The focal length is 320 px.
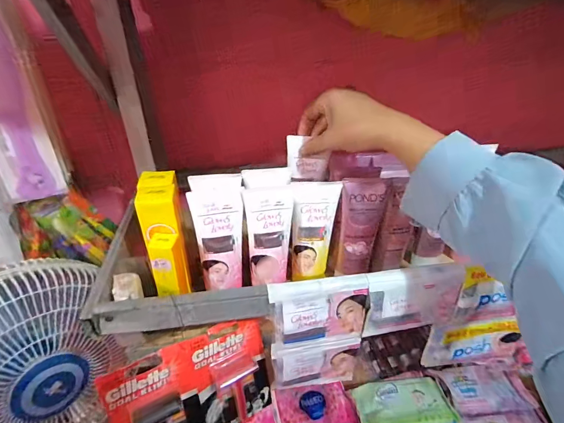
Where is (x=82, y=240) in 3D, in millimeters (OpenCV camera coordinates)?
(-320, 47, 513)

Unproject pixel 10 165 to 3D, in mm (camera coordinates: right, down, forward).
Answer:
(-323, -54, 386)

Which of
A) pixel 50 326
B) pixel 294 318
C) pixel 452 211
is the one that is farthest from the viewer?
pixel 50 326

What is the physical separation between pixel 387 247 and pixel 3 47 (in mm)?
500

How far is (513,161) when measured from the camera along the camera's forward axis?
10.95 inches

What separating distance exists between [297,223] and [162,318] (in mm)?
180

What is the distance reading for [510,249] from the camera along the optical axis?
0.259m

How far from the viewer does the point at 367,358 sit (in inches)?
30.50

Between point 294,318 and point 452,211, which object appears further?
point 294,318

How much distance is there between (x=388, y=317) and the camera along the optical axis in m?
0.365

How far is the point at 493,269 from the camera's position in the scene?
0.281 m

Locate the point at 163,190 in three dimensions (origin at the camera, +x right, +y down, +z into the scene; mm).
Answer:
(-129, -23, 352)

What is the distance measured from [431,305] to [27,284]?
1.781ft

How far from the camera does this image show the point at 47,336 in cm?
46.7

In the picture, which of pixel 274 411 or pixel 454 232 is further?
pixel 274 411

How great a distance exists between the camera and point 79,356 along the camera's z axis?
1.653ft

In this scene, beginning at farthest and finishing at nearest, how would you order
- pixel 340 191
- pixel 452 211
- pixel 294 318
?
pixel 340 191, pixel 294 318, pixel 452 211

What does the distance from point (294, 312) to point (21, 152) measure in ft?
1.221

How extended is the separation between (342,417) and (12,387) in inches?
22.33

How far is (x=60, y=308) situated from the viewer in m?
0.476

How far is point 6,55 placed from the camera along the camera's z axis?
35.2cm

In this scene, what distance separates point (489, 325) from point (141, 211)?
1.515ft

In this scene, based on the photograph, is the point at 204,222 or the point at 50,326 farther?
the point at 50,326
